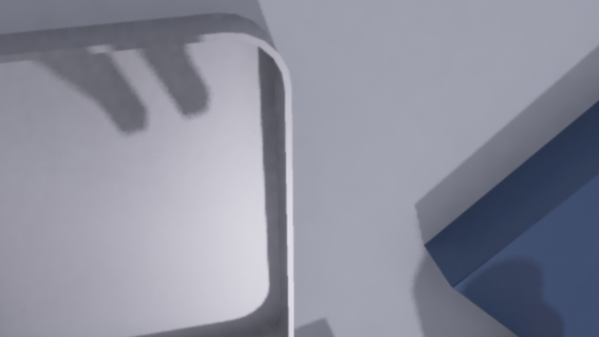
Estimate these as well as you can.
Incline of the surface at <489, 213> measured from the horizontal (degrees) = 90
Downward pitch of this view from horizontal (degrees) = 54
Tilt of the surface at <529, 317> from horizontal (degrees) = 0
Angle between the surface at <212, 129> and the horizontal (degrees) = 0
